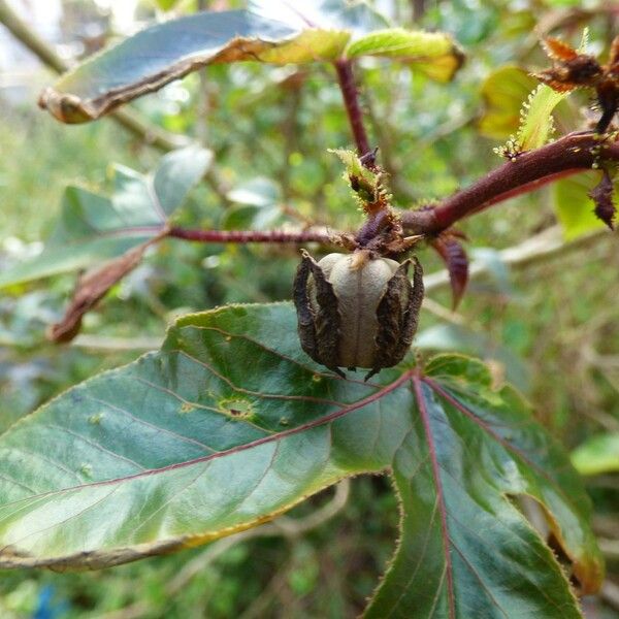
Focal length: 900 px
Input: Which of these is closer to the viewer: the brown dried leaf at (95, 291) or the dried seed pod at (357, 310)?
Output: the dried seed pod
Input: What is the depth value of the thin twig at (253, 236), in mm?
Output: 101 mm
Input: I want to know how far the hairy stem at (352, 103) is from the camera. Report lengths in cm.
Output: 10.4 cm
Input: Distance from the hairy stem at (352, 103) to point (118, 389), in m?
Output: 0.044 m
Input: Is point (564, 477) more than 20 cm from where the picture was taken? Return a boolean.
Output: false
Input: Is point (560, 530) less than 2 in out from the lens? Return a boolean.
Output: false
